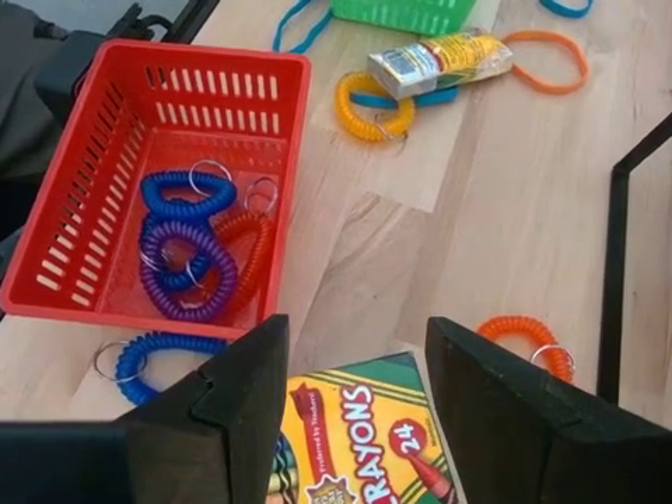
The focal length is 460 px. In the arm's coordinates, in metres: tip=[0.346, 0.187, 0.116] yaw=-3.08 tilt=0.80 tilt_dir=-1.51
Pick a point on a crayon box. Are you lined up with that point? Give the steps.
Crayon box: pixel (361, 434)
Going straight down, the gripper lands at: (345, 393)
Gap right in the image: about 0.007 m
Gap up in the image: about -0.017 m
Image right, in the arm's axes = (cos(yaw), sin(yaw)) = (cos(-3.08), sin(-3.08)) = (-0.998, -0.062)
Image up, in the arm's axes = (-sin(yaw), cos(yaw)) = (0.062, -0.998)
Move = gap right * image right + gap up * image up = 0.007 * (-0.998, -0.062) + (-0.017) * (0.062, -0.998) = (-0.008, 0.017) m
Target = tip + move = (0.346, 0.187) + (-0.008, 0.017) = (0.338, 0.204) m
Length of the move = sqrt((-0.008)^2 + 0.017^2) = 0.019 m
Lined up (within 0.02 m)? 0.019 < 0.02, so yes
